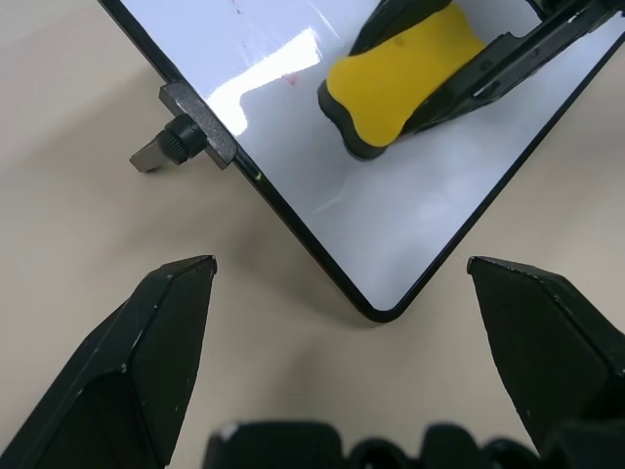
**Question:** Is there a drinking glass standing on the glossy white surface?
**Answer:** No, there is no drinking glass on it.

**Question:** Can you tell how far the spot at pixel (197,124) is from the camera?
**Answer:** About 10.8 cm.

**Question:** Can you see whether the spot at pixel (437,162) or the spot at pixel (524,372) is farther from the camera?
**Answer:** The spot at pixel (437,162) is farther.

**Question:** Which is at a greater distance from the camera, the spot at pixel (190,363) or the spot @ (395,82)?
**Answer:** The spot @ (395,82) is the farther one.

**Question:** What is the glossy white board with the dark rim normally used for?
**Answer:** It is normally used for writing or drawing with markers that can be wiped off.

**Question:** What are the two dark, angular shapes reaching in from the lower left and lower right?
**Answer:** The gripper's fingers

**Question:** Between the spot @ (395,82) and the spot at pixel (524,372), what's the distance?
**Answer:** They're about 9.9 cm apart.

